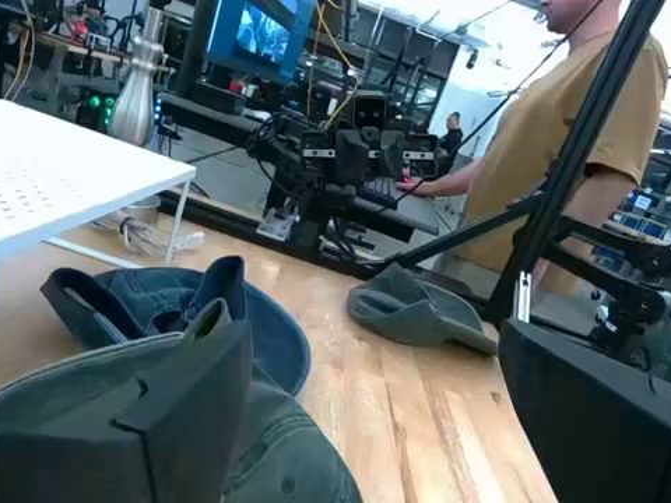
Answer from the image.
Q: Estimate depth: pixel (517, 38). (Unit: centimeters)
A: 429.9
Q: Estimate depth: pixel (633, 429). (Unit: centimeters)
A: 6.6
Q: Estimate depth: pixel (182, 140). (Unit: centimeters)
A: 127.1
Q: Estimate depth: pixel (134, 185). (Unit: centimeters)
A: 38.0
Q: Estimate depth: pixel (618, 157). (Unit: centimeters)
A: 76.2
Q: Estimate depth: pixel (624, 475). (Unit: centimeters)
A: 6.8
